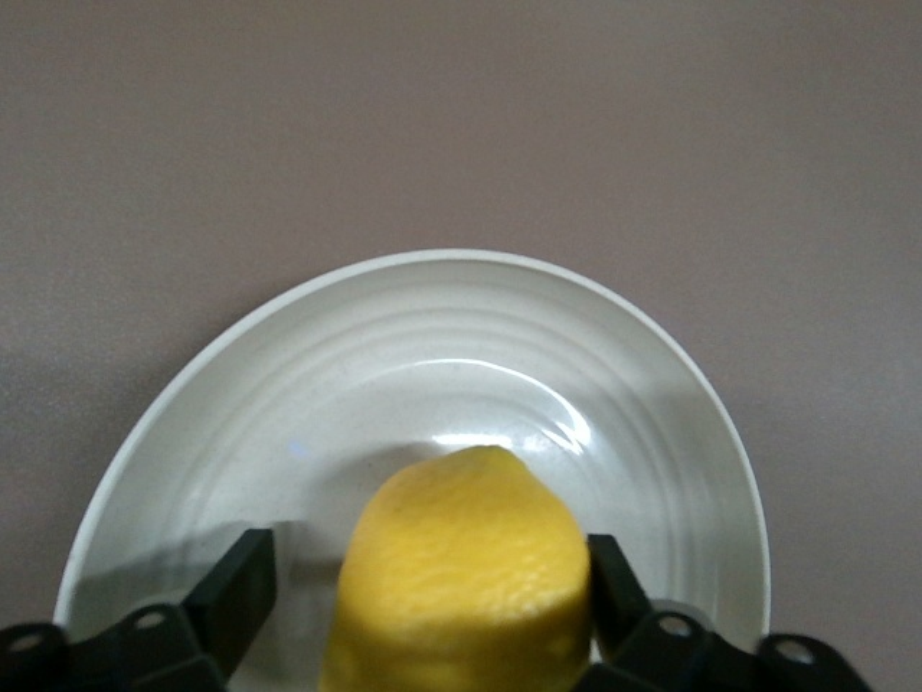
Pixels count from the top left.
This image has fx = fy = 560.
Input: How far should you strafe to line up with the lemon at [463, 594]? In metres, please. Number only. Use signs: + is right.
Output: 0.010
